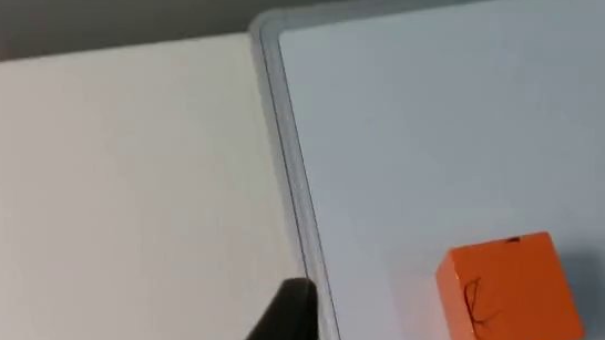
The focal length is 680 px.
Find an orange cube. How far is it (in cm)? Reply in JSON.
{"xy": [511, 300], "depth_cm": 31.7}
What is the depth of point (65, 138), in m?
0.414
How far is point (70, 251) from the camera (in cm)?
38.0
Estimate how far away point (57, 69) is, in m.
0.438
